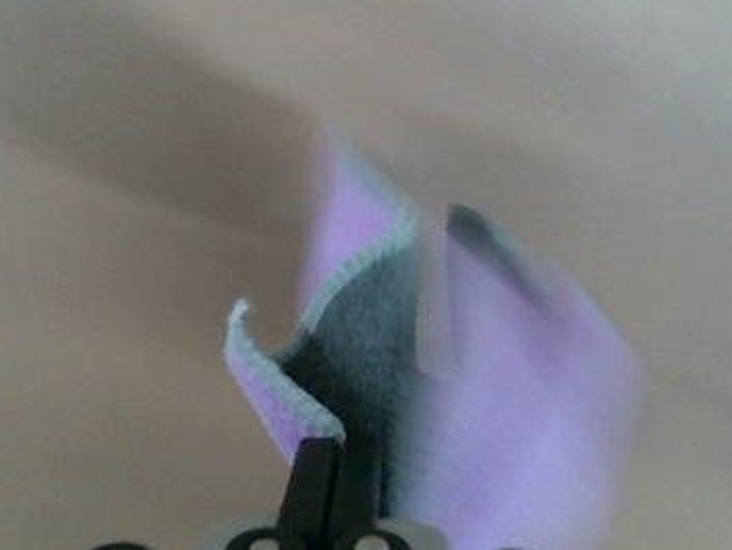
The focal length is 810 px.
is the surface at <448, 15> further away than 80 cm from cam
no

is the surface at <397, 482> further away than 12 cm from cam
yes

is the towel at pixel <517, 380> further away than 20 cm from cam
yes

